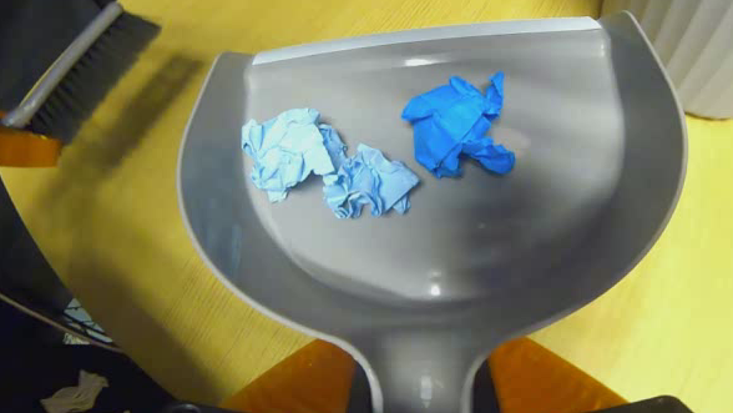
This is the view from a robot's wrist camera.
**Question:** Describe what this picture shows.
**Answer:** A grey dustpan holding crumpled pieces of blue paper is held above a yellowish wooden surface, with a brush at the upper left.

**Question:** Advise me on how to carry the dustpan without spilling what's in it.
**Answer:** Hold it firmly by the handle and keep it level or tilted slightly back.

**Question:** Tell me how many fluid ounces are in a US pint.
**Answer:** There are 16 US fluid ounces in a US pint.

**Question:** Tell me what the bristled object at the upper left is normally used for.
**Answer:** It is normally used for sweeping up dust and small bits of rubbish.

**Question:** Based on this photo, what's the distance between point column 706, row 187 and the dark blue paper wad at column 456, row 125 (meters)?
**Answer:** That's roughly 0.222 metres.

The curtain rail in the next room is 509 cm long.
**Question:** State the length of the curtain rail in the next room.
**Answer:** The curtain rail is 509 cm long.

**Question:** depth check: the grey dustpan at column 574, row 238 vs point column 706, row 187, which is farther
**Answer:** The more distant is point column 706, row 187.

**Question:** So how far away from us is the dark blue paper wad at column 456, row 125 in this picture (meters)?
**Answer:** 0.169 metres or so.

